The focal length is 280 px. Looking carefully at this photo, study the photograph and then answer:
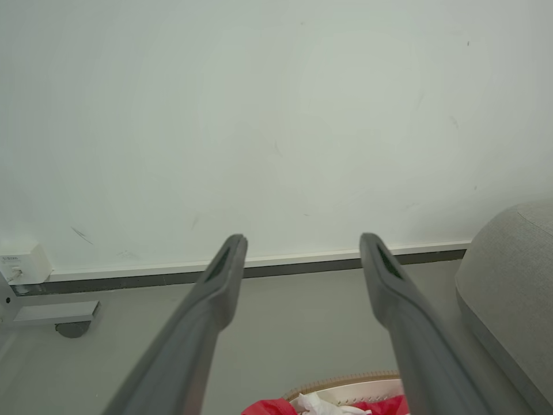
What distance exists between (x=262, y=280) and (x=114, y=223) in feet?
1.32

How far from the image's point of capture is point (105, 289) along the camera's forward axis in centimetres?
76.9

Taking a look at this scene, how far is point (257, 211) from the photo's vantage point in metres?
0.72

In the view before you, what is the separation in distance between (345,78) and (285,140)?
7.06 inches

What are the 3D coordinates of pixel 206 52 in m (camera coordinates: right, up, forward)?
(-0.130, 0.292, 0.547)

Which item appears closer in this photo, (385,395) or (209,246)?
(385,395)

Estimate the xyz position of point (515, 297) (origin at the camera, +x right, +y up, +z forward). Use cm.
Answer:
(42.6, -16.0, 45.5)

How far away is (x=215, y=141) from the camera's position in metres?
0.62

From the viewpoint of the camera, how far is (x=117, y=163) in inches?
24.73

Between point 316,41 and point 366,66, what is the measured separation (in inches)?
4.55

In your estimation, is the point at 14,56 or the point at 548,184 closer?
the point at 14,56

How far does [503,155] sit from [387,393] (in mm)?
682

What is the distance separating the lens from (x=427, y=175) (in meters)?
0.71

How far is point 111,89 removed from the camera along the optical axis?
22.09 inches

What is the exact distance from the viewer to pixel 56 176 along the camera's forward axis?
2.065 ft

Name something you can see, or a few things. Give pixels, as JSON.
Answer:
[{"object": "clothing", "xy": [267, 408]}]

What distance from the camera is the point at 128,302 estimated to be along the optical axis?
2.424ft

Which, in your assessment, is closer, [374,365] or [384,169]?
[374,365]
